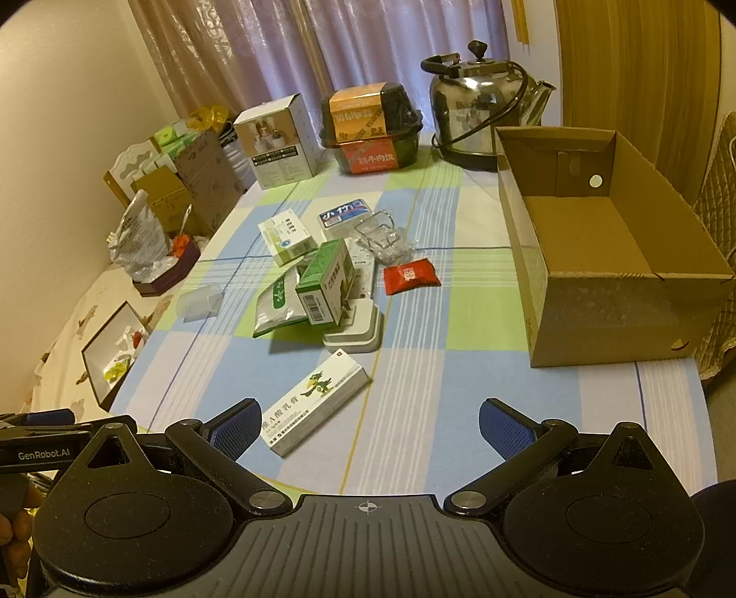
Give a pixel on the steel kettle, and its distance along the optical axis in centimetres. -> x=479, y=115, 51.6 cm
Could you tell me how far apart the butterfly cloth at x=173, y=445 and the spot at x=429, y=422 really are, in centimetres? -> Not visible.
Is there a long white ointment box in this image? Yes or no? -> Yes.
